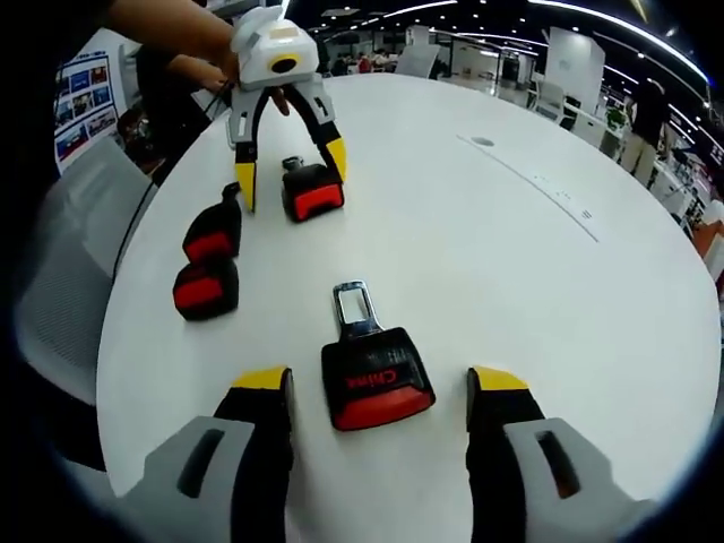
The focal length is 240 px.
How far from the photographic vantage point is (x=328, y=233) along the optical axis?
0.659 feet

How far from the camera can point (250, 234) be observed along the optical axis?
20.8cm

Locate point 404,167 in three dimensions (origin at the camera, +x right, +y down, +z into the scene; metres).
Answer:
(0.043, -0.119, 0.274)

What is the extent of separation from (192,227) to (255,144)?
3.99 inches

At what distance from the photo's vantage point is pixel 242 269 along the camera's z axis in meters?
0.179

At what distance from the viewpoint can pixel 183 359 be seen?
0.126m

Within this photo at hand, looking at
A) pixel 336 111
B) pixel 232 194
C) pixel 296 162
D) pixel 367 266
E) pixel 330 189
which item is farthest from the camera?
pixel 336 111

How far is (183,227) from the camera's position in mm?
231

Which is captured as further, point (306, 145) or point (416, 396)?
point (306, 145)

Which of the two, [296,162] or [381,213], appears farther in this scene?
[296,162]

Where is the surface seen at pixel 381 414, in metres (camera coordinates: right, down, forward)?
(0.005, 0.062, 0.086)

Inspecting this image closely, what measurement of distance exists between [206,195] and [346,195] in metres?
0.218

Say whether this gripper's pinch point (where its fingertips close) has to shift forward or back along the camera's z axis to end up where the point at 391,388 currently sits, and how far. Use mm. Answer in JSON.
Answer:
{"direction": "back", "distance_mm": 36}

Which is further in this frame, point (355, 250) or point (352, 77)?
point (352, 77)

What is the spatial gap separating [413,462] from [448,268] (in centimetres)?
13.1

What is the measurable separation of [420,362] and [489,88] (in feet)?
20.003

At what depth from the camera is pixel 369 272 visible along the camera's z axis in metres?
0.171

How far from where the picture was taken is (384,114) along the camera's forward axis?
0.459 metres

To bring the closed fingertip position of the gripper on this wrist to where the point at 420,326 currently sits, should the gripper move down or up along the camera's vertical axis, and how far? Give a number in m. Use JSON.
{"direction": "up", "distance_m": 0.025}

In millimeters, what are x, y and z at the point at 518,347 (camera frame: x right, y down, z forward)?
(94, 52, 124)

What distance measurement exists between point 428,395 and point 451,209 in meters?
0.175

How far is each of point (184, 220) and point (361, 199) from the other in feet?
0.771

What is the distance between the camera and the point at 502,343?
12.8cm

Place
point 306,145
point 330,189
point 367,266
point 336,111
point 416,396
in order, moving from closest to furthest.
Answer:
point 416,396 < point 367,266 < point 330,189 < point 306,145 < point 336,111

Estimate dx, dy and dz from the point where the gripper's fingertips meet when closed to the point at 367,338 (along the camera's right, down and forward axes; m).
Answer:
(-0.005, -0.027, -0.016)

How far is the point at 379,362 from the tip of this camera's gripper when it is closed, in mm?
34

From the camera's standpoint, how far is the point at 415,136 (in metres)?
0.354
